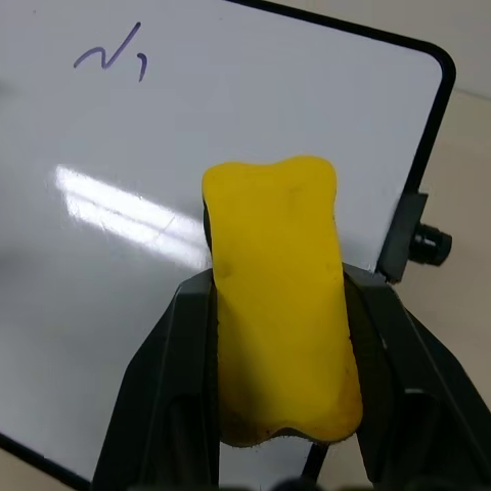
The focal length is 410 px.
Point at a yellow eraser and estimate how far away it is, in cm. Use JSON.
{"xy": [286, 365], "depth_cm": 8.2}
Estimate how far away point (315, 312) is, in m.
0.087
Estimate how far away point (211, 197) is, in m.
0.104
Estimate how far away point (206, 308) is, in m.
0.079
